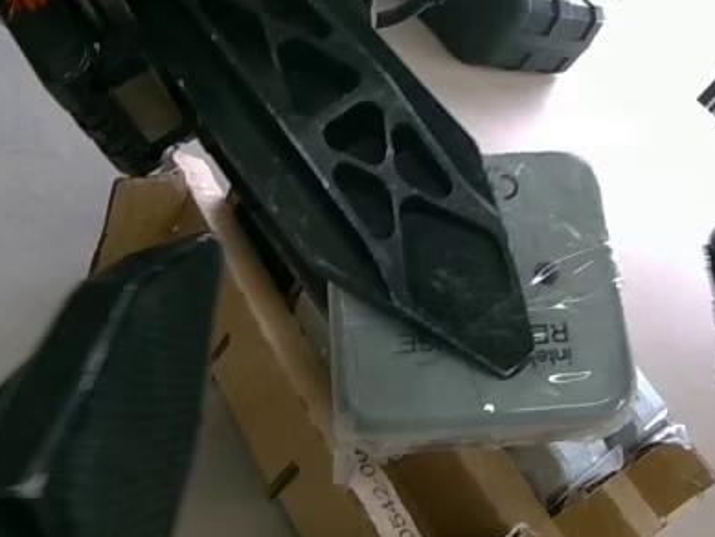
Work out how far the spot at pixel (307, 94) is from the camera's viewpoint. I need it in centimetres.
10.4 centimetres

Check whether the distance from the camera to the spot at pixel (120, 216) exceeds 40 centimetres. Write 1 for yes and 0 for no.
0

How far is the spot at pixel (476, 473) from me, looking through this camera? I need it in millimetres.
211 millimetres

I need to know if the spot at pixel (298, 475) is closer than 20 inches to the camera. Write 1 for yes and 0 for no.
1

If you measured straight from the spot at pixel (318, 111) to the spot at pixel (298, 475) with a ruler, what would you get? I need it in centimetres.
13.9 centimetres

